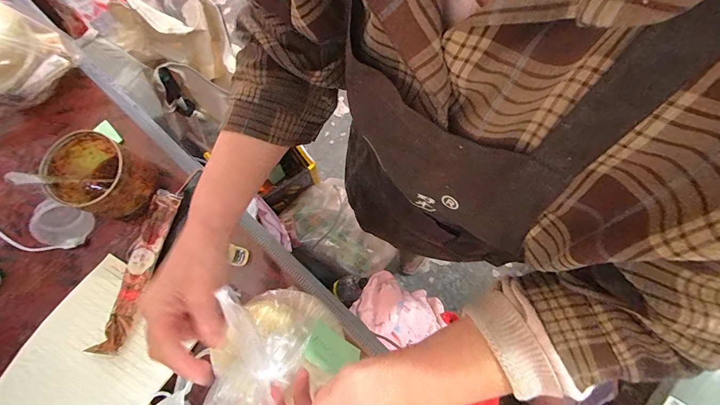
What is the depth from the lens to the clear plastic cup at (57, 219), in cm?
46.9
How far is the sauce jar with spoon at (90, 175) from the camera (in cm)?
44.6
